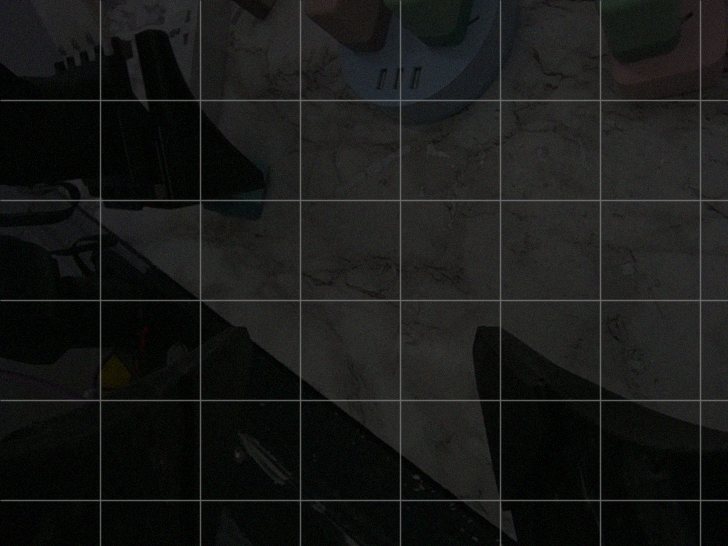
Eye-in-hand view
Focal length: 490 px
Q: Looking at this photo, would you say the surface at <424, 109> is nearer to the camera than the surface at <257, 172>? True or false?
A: true
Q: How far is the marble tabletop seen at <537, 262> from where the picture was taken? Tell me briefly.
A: That's 25.8 centimetres.
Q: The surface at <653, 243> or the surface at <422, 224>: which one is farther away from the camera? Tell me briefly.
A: The surface at <422, 224> sits farther back.
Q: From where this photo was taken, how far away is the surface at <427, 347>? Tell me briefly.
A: Approximately 29.2 centimetres.
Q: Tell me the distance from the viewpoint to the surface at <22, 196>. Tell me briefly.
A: That's 61.3 centimetres.
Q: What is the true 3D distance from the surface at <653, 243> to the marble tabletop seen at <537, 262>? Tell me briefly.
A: That's roughly 5.5 centimetres.
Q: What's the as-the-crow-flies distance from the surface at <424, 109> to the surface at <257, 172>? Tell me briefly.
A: Somewhere around 13.8 centimetres.
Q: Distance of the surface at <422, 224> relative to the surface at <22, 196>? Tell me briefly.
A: Looks like 55.1 centimetres.
